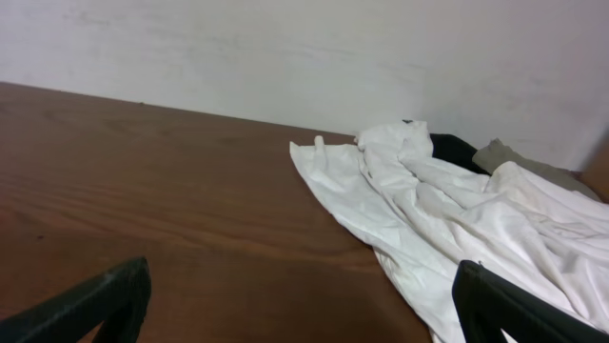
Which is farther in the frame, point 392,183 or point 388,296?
point 392,183

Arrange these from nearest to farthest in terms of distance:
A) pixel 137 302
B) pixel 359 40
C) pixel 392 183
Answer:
pixel 137 302 → pixel 392 183 → pixel 359 40

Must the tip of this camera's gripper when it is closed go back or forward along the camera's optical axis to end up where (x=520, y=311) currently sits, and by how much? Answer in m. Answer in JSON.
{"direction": "back", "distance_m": 0.027}

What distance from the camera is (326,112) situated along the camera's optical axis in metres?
0.587

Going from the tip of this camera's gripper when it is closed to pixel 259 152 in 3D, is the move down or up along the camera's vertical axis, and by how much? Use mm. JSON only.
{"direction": "up", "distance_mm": 63}

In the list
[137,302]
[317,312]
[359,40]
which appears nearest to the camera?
[137,302]

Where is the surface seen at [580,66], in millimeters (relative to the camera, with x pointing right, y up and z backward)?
(467, 174, -512)

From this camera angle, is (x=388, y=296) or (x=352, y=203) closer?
(x=388, y=296)

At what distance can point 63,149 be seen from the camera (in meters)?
0.432

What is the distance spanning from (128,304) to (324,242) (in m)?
0.278

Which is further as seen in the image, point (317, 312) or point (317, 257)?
point (317, 257)

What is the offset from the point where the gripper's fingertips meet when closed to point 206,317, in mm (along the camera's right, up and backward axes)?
(-79, -87, -159)

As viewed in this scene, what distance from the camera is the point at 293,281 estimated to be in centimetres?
29.8

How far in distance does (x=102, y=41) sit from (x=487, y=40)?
66.7cm

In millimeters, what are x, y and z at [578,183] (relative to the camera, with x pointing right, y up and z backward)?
(436, -21, -482)

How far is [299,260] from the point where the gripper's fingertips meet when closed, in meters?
0.234

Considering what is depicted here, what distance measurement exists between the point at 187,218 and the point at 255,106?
11.85 inches

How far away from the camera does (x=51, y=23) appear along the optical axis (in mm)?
541

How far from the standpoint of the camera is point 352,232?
0.366m

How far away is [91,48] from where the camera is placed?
0.557 metres

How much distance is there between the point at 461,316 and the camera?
91mm

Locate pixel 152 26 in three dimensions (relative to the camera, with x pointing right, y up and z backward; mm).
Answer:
(-258, 249, -531)

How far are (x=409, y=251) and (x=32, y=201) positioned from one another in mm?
414

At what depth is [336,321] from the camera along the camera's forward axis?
0.268 meters

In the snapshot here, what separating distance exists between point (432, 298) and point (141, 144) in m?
0.443

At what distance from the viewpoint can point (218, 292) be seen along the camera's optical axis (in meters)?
0.276

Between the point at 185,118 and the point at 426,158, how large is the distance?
0.429 m
